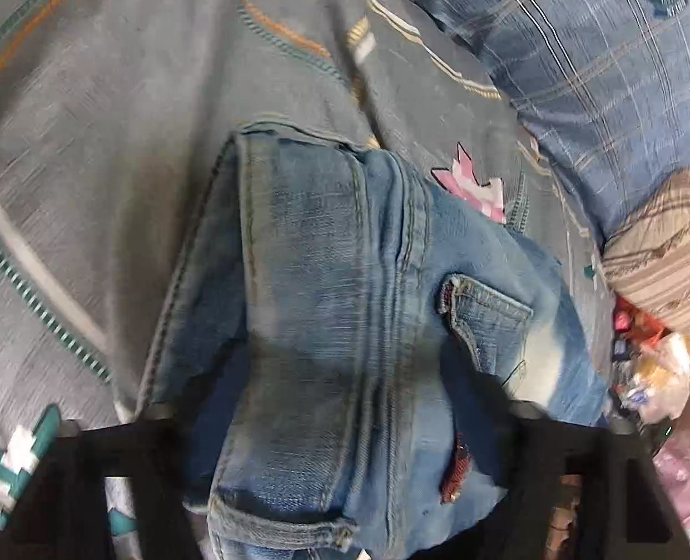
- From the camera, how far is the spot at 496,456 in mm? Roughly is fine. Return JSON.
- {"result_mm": 69}
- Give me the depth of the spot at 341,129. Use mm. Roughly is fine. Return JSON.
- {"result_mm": 174}
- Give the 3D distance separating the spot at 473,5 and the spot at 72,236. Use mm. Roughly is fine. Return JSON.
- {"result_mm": 421}
